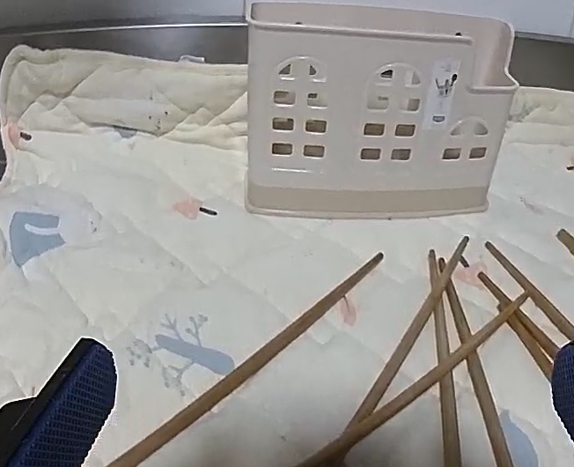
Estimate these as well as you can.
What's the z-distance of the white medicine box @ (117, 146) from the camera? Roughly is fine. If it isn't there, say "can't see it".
can't see it
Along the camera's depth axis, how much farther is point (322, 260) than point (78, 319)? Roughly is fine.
~0.06 m
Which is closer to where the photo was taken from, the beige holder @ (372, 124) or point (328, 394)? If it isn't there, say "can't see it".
Point (328, 394)
